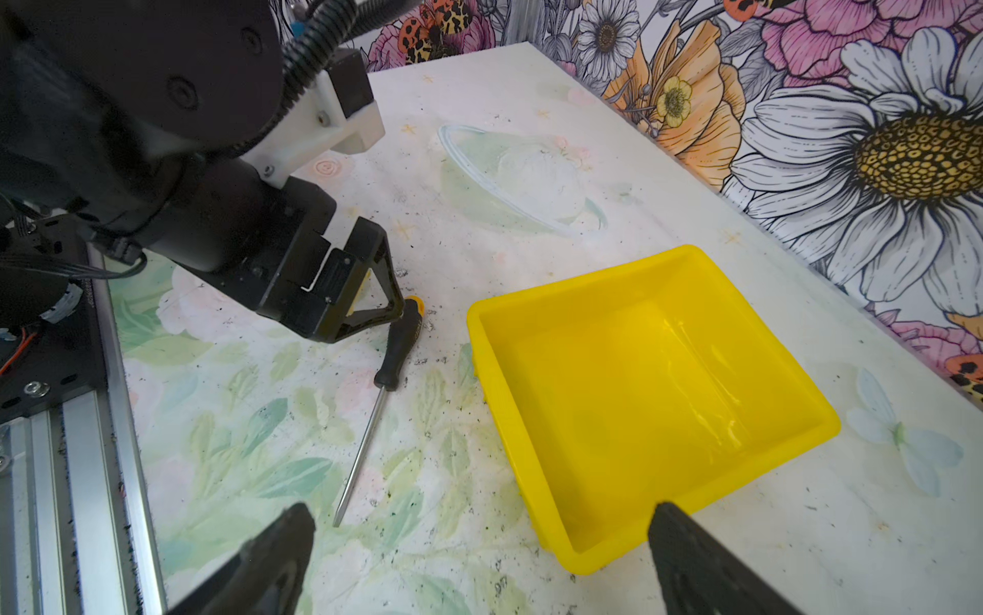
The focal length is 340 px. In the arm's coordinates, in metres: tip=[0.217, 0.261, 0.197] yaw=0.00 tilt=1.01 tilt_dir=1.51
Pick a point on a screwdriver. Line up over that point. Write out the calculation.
Screwdriver: at (390, 368)
Going straight down, the gripper lands at: (454, 536)
Gap right in the picture ≈ -0.060 m
Gap up in the picture ≈ 0.117 m
Picture right, in the arm's axes = (cos(yaw), sin(yaw)) = (cos(0.00), sin(0.00)) = (1.000, 0.000)
Picture up, in the arm's axes = (-sin(yaw), cos(yaw)) = (0.000, 1.000)
Move = gap right * picture right + gap up * picture up = -0.060 * (1.000, 0.000) + 0.117 * (0.000, 1.000) = (-0.060, 0.117) m
New position = tip + move = (0.217, 0.261) + (-0.060, 0.117) = (0.157, 0.378) m
Length of the move = sqrt((-0.060)^2 + 0.117^2) = 0.131 m
Lined up already (within 0.02 m)? 0.131 >= 0.02, so no
